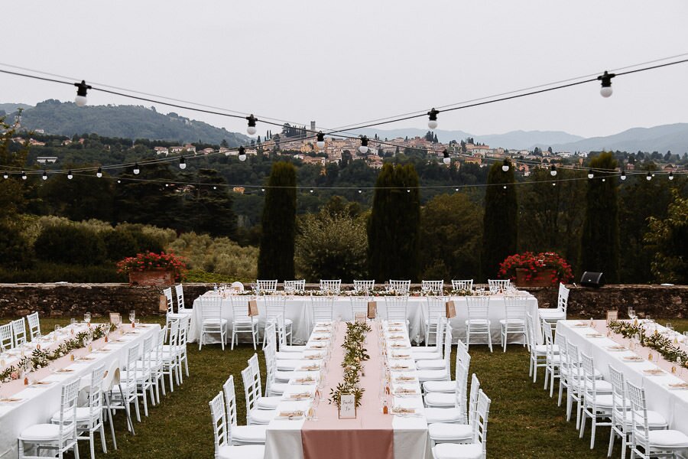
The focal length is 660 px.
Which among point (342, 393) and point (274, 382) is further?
point (274, 382)

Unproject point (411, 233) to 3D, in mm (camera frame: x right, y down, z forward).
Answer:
(1748, 109, 17109)

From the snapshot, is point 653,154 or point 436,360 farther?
point 653,154

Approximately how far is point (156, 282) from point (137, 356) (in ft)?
23.2

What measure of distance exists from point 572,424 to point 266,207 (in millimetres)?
10997

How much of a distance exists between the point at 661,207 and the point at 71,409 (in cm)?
2602

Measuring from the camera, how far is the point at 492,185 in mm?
17469

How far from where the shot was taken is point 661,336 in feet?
26.5

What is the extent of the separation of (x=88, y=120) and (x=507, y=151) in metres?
22.0

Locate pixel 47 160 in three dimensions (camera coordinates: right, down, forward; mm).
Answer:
(-11067, -2578, 24672)

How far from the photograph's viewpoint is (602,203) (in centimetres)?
1709

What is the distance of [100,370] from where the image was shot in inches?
251

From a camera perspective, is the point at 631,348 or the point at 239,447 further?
the point at 631,348

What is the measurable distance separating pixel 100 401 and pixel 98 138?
2568 cm

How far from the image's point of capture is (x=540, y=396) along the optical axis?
859cm

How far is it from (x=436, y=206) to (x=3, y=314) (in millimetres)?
18013

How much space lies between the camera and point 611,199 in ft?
55.9

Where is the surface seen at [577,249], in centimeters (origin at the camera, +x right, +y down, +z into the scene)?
(950, 79, 2692)

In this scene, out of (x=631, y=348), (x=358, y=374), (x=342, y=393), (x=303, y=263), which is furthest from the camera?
(x=303, y=263)

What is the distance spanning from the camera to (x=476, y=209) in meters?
28.3

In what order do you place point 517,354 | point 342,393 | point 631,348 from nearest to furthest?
point 342,393 → point 631,348 → point 517,354

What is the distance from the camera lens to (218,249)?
2478cm

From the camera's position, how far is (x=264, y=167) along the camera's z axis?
28031 mm
